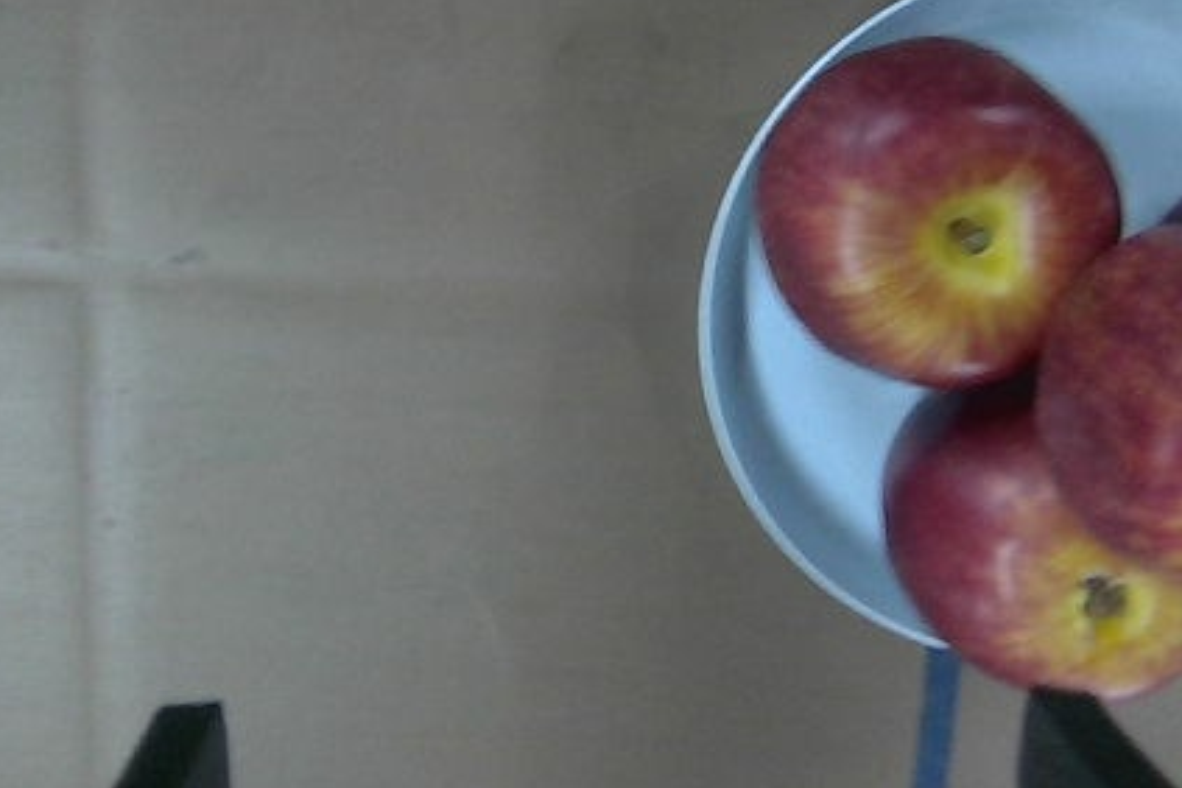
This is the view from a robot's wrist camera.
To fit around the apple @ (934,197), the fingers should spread sixty-nine millimetres.
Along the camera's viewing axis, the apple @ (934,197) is two hundred sixty-four millimetres out.
